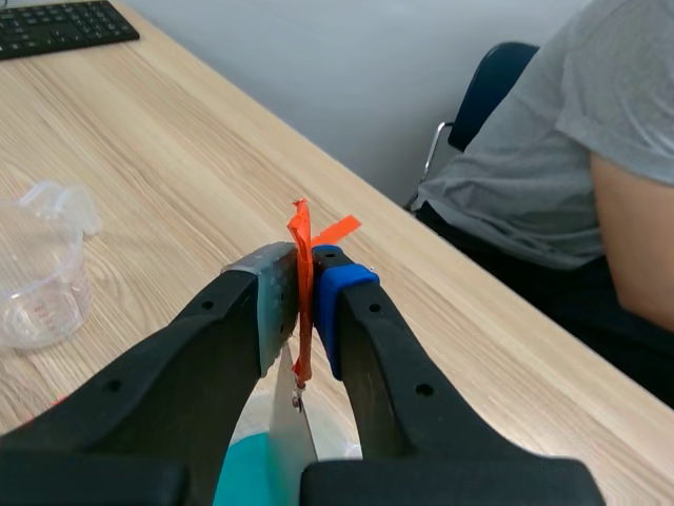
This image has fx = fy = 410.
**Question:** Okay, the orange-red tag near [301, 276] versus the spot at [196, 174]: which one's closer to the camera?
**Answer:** orange-red tag near [301, 276]

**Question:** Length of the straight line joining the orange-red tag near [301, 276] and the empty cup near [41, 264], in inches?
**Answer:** 14.2

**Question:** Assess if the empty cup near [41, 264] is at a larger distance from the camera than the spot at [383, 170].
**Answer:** Nope.

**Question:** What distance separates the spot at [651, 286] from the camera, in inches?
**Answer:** 19.1

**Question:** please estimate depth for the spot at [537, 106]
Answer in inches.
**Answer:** 24.5

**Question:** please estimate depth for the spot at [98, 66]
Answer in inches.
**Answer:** 23.0

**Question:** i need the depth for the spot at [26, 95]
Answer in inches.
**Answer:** 20.3

